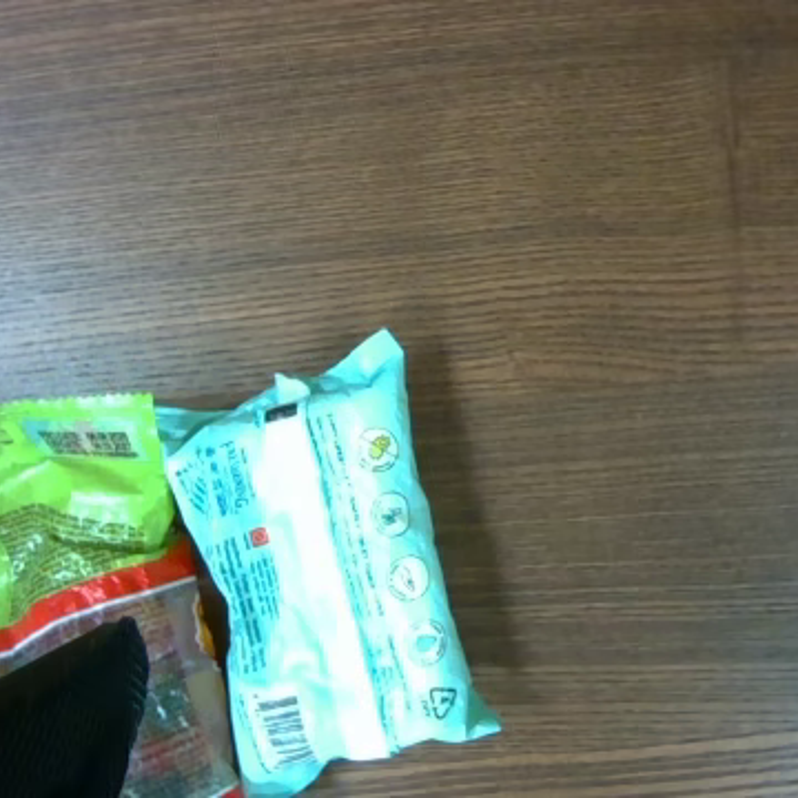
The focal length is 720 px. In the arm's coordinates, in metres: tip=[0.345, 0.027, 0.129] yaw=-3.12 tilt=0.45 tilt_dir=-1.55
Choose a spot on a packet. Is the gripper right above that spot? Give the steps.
Packet: pixel (291, 473)
Going straight down, the gripper lands at: (491, 515)
Offset right in the picture ≈ -0.058 m
Offset up in the picture ≈ 0.016 m
Picture right, in the arm's axes = (cos(yaw), sin(yaw)) = (cos(-3.12), sin(-3.12)) = (-1.000, -0.022)
Picture up, in the arm's axes = (-sin(yaw), cos(yaw)) = (0.022, -1.000)
Move = offset right * picture right + offset up * picture up = -0.058 * (-1.000, -0.022) + 0.016 * (0.022, -1.000) = (0.058, -0.015) m
Target = tip + move = (0.345, 0.027) + (0.058, -0.015) = (0.403, 0.012) m
Distance to move = sqrt(0.058^2 + (-0.015)^2) = 0.060 m
Lined up (within 0.02 m)? 0.060 >= 0.02, so no
